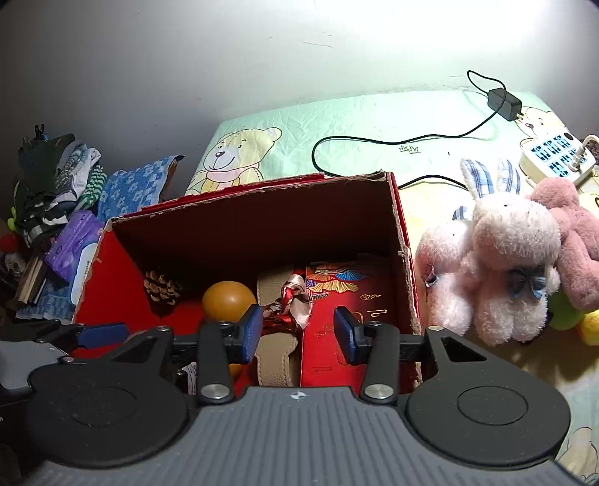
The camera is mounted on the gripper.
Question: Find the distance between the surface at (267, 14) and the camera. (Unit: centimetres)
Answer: 38.8 centimetres

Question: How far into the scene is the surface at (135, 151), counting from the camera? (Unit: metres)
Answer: 0.670 metres

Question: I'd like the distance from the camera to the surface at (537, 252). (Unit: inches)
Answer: 5.6 inches

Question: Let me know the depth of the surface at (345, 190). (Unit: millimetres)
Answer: 216 millimetres

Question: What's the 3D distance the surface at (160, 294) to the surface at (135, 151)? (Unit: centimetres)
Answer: 58.1 centimetres

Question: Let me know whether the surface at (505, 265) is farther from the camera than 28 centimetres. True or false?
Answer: false

